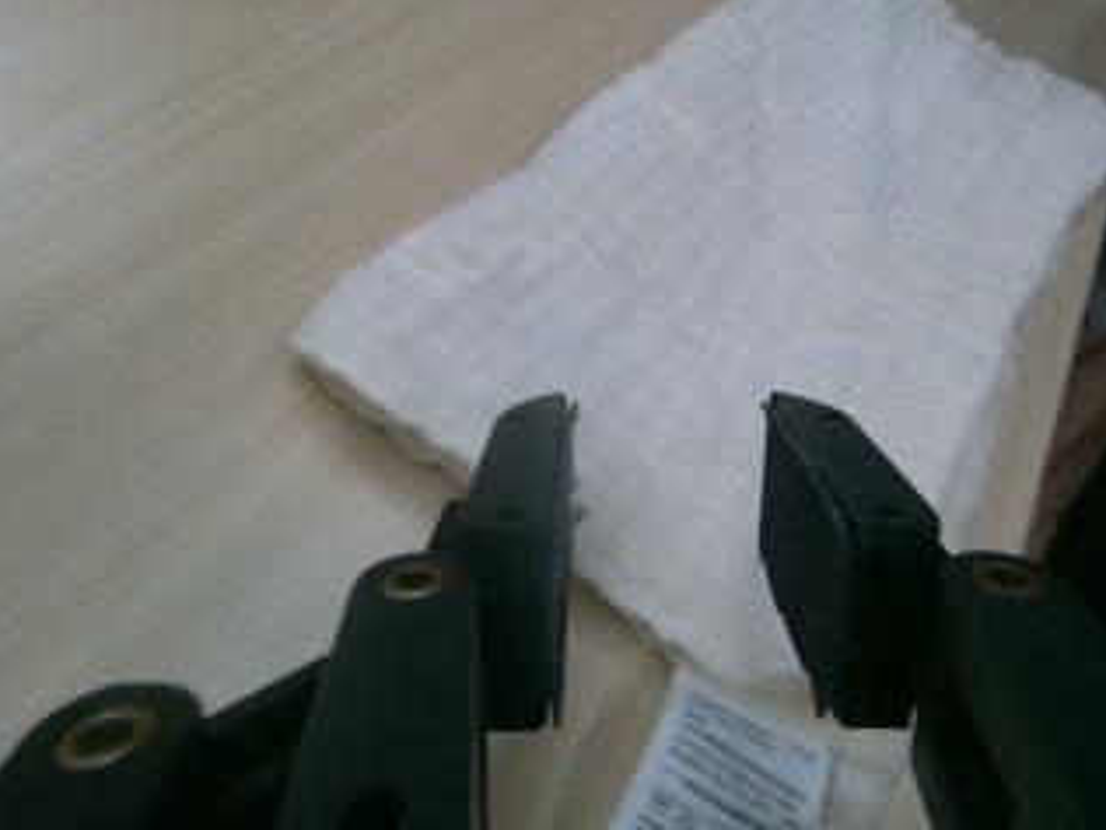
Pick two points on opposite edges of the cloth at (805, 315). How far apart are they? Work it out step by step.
Physical span: about 13.8 cm
Endpoints: (563, 127), (986, 455)
Span in the image = sqrt((986 - 563)^2 + (455 - 127)^2) = 535 px
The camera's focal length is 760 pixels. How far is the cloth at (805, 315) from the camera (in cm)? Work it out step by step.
Depth = focal length * physical span / span in the image = 760 * 13.8 / 535 = 19.6 cm
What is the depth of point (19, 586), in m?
0.122
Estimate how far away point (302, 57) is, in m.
0.204
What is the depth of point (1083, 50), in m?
0.340
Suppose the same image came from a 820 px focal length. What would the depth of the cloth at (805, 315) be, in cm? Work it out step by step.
Depth = focal length * physical span / span in the image = 820 * 13.8 / 535 = 21.2 cm
